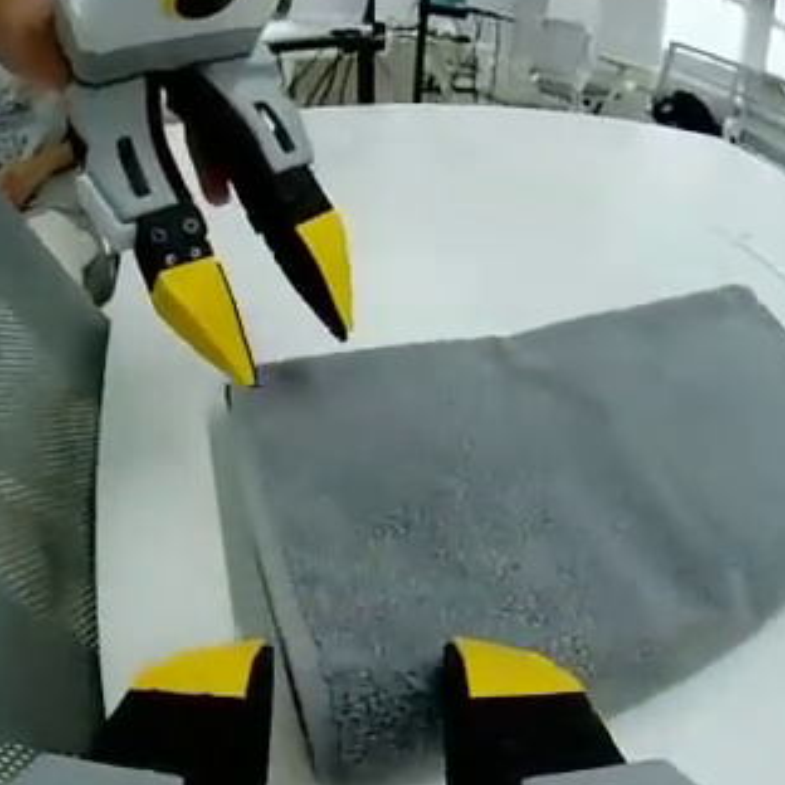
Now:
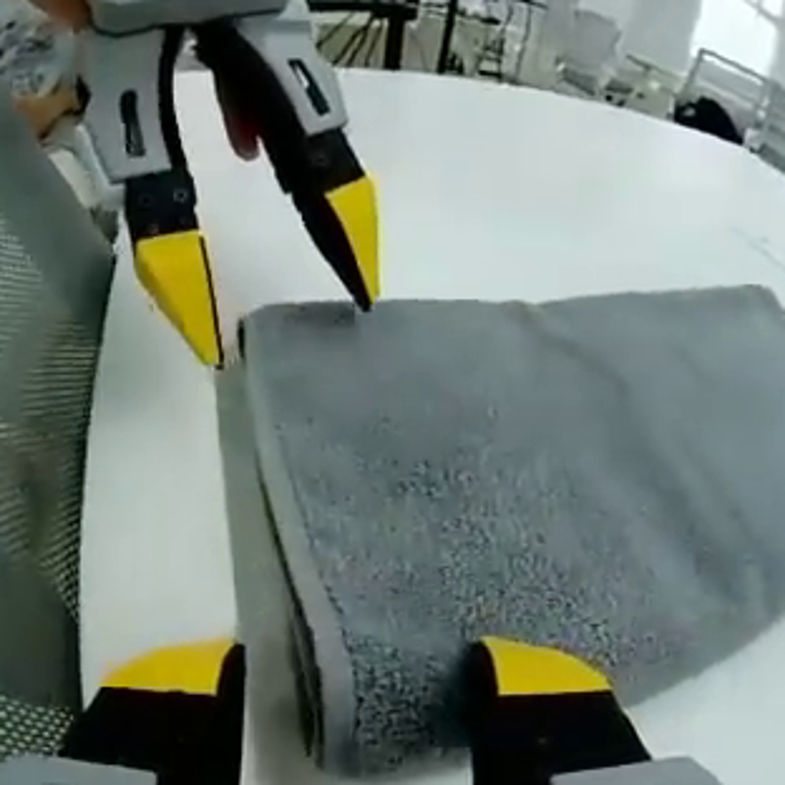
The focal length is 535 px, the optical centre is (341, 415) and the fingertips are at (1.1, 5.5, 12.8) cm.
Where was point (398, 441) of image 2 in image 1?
[378, 487]
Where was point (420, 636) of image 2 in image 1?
[403, 658]
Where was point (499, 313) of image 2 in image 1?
[472, 351]
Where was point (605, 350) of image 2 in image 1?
[578, 376]
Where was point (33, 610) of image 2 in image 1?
[59, 670]
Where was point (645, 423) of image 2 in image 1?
[620, 444]
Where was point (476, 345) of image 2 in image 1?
[450, 387]
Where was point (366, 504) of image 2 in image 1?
[350, 547]
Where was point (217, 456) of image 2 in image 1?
[215, 507]
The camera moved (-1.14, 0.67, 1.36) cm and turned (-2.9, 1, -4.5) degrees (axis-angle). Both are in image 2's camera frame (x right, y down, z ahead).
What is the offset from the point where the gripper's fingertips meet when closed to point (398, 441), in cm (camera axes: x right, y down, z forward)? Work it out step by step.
Same point in image 1: (378, 487)
Lens distortion: small
With the camera's turn undone = (378, 487) rotated by (2.9, -1, 4.5) degrees = (364, 462)
Disparity in x = 364 - 398 = -34 px
Pixels from centre = 364 - 341 = 23 px
Depth = (focal length × move right - pixels from centre × move ahead) / disparity = (535 × (-1.14) - 23 × 1.36) / (-34) = (-609.9 - 31.28) / (-34) = -641.18 / (-34) = 18.9 cm
Right of the camera = (x - centre x) × depth / focal length = (398 - 341) × 18.9 / 535 = 2.0 cm
Down from the camera = (y - centre y) × depth / focal length = (441 - 415) × 18.9 / 535 = 0.9 cm
Offset = (right, down, depth) - fingertips = (2.0, 0.9, 18.9) - (1.1, 5.5, 12.8) = (0.9, -4.6, 6.1) cm
Between the fingers? no
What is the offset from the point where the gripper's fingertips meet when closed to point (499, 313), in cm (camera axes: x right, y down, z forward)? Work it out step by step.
Same point in image 1: (472, 351)
Lens distortion: too large to triangulate
Depth ≈ 24.2 cm
Right of the camera ≈ 7.5 cm
Down from the camera ≈ -4.8 cm
Offset = (right, down, depth) - fingertips = (7.5, -4.8, 24.2) - (1.1, 5.5, 12.8) = (6.4, -10.3, 11.4) cm
Between the fingers? no
